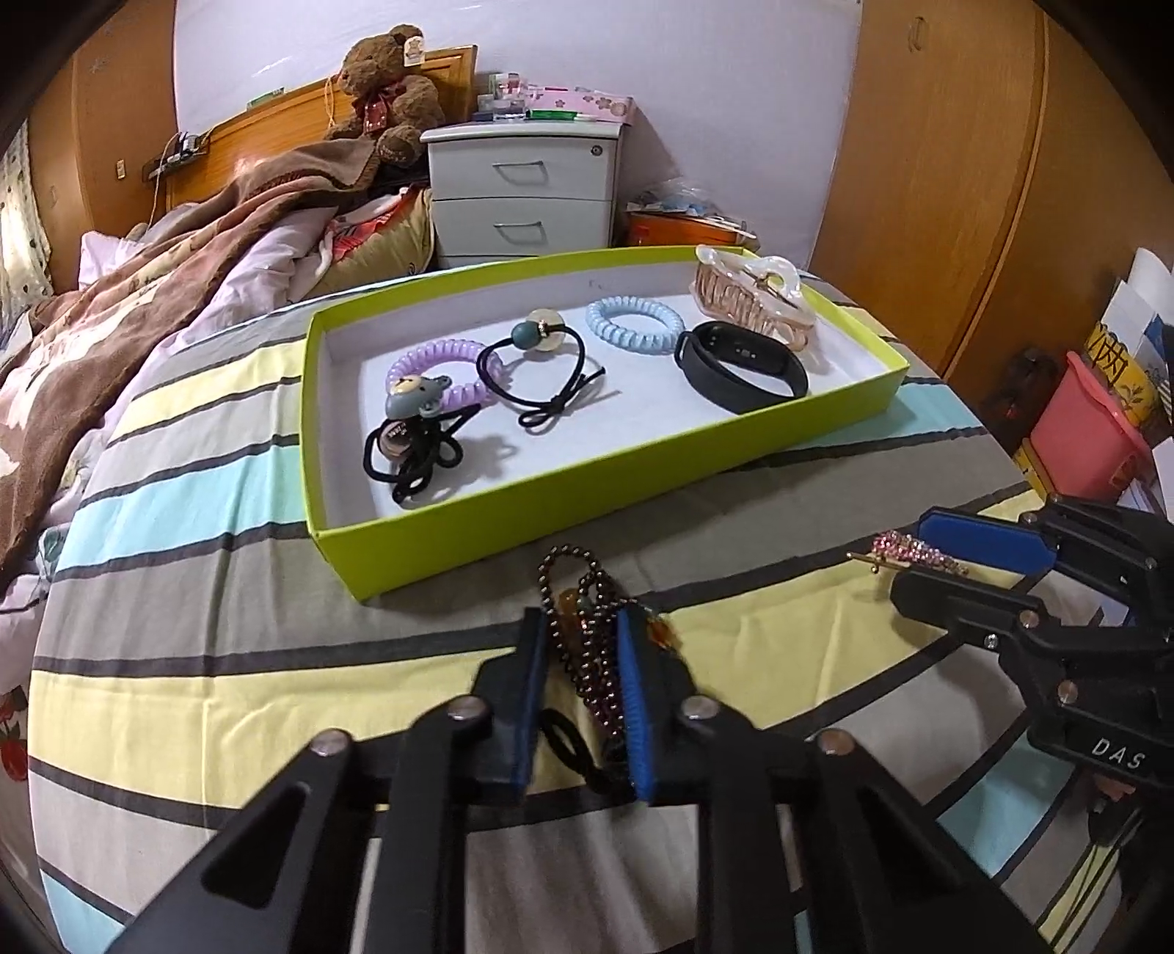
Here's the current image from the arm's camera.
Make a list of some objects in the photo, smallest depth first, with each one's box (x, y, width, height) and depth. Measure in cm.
- black hair tie: [537, 708, 95, 93]; 10.8 cm
- pink beaded hair clip: [847, 530, 121, 45]; 12.2 cm
- black hair tie: [363, 404, 118, 101]; 14.7 cm
- black smart wristband: [674, 321, 135, 93]; 19.0 cm
- purple spiral hair tie: [385, 339, 120, 74]; 19.4 cm
- black hair tie: [475, 320, 130, 110]; 19.7 cm
- beige hair claw clip: [692, 245, 126, 107]; 20.5 cm
- blue spiral hair tie: [586, 296, 99, 58]; 22.4 cm
- white drawer cabinet: [422, 121, 200, 146]; 75.1 cm

